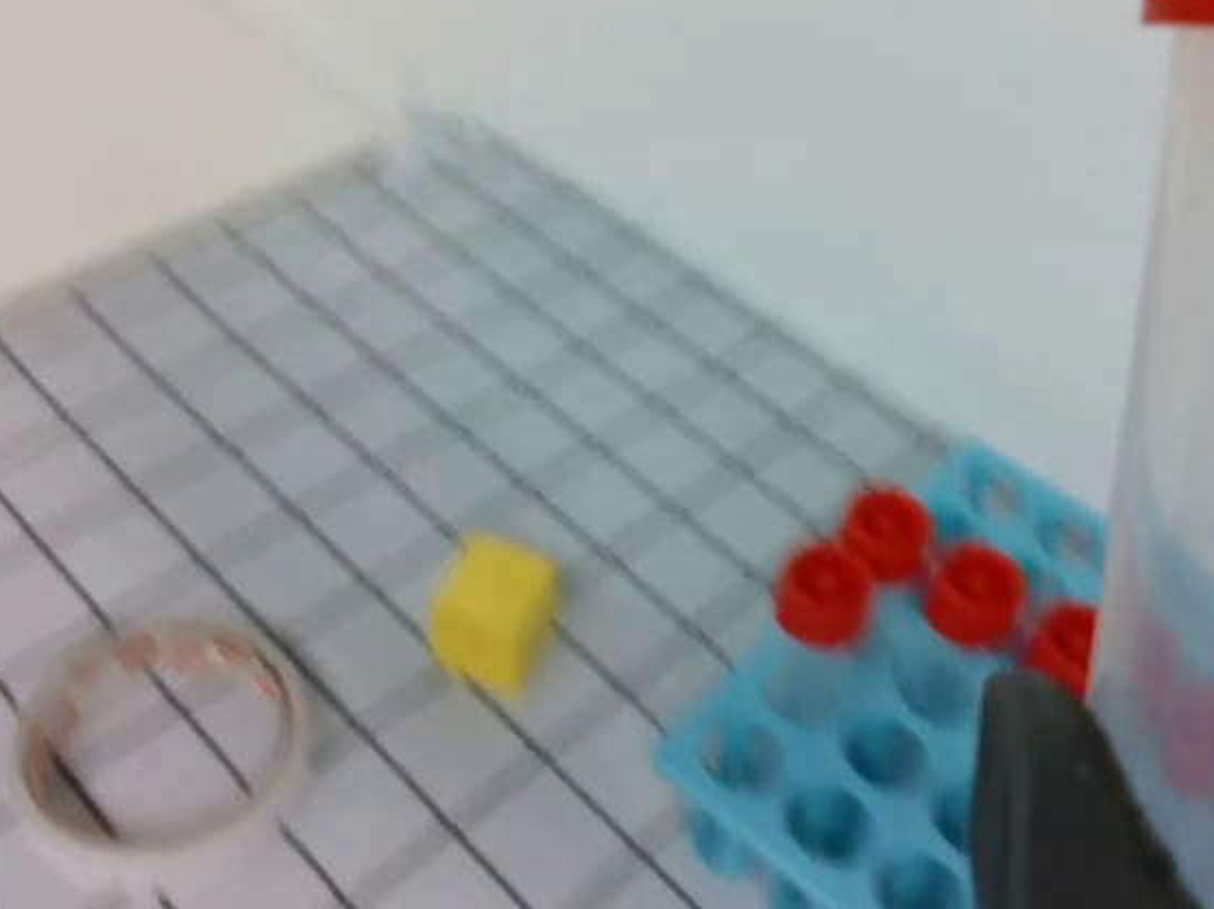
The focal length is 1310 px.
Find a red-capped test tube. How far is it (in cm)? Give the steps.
Position in the image: (822, 587)
Opposite edges: (807, 723), (830, 543)
Size in the image = sqrt((830 - 807)^2 + (723 - 543)^2) = 181 px
Actual size: about 6.1 cm
Depth = focal length * actual size / size in the image = 1310 * 6.1 / 181 = 44.1 cm
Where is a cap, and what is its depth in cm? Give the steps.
Position in the image: (885, 532)
Opposite edges: (843, 521), (925, 546)
Size in the image = sqrt((925 - 843)^2 + (546 - 521)^2) = 86 px
Actual size: about 2.7 cm
Depth = focal length * actual size / size in the image = 1310 * 2.7 / 86 = 41.1 cm
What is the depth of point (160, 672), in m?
0.467
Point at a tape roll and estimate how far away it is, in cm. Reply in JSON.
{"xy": [101, 668], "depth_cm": 45.7}
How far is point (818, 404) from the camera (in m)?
0.633
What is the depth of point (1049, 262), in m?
0.540
